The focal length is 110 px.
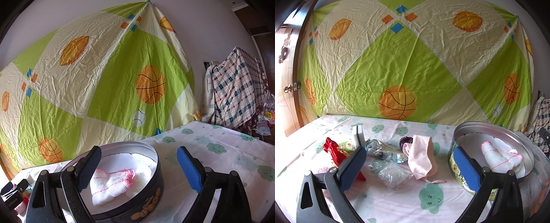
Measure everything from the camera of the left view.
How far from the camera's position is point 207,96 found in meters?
0.451

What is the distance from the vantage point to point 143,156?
298 millimetres

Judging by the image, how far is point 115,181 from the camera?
0.584 feet

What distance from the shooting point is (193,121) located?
0.476m

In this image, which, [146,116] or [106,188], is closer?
[106,188]

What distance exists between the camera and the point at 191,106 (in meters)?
0.430

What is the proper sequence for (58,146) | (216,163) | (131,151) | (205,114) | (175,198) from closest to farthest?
(175,198), (216,163), (131,151), (58,146), (205,114)

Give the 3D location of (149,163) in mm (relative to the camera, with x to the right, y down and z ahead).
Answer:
(28, 124, 265)

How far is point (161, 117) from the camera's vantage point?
17.94 inches

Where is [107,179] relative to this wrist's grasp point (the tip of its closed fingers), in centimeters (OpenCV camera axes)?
(-7.3, 10.3, 7.5)

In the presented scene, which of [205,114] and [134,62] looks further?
[205,114]

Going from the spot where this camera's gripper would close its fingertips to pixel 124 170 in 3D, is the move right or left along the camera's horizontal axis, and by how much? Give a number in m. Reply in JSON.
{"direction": "left", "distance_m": 0.041}

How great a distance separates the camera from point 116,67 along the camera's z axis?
0.374m

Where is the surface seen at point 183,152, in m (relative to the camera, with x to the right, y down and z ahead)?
(0.045, 0.035, 0.097)

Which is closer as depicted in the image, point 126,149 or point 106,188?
point 106,188

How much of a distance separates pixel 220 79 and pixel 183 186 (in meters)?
0.544

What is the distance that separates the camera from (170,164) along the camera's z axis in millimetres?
251

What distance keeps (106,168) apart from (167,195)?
0.206m

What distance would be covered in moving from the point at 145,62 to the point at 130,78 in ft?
0.311

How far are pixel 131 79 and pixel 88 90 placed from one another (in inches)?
6.91

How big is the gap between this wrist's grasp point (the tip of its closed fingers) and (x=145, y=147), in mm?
160

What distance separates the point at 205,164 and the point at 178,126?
29.3 centimetres

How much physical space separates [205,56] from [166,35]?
0.306 metres

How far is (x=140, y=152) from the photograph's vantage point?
0.310m

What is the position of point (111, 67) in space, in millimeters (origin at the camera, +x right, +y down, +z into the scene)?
(-104, -197, 364)

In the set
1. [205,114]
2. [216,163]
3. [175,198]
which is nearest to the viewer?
[175,198]

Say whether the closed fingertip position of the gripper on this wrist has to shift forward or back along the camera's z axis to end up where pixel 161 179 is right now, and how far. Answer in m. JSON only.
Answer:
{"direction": "forward", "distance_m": 0.049}
